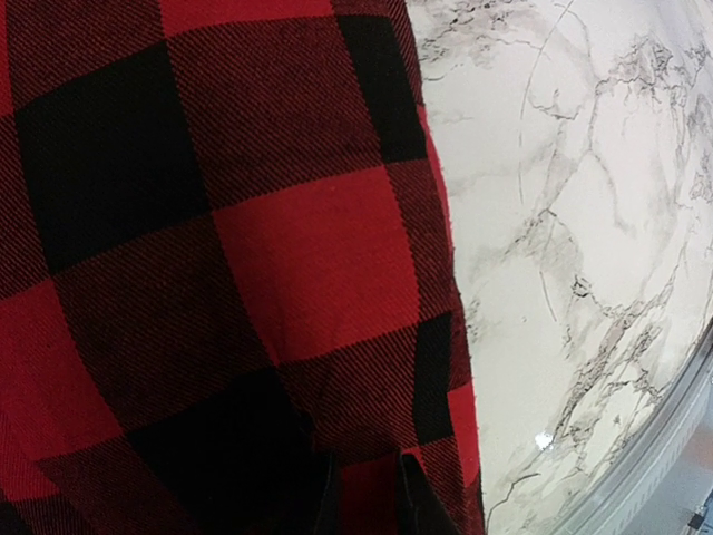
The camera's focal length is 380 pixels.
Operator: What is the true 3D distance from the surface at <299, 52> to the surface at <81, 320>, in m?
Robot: Measured point to point, the surface at <299, 52> and the surface at <81, 320> are 0.073 m apart.
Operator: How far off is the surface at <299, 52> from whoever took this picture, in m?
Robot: In camera coordinates, the surface at <299, 52> has a depth of 0.072 m.
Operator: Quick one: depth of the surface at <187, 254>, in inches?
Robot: From the lens, the surface at <187, 254> is about 2.7 in away.
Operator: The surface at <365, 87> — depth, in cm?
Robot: The surface at <365, 87> lies at roughly 8.0 cm from the camera.
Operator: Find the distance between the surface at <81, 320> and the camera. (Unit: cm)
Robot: The estimated depth of the surface at <81, 320> from the camera is 6.1 cm.
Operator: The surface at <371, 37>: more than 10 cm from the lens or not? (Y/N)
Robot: N.
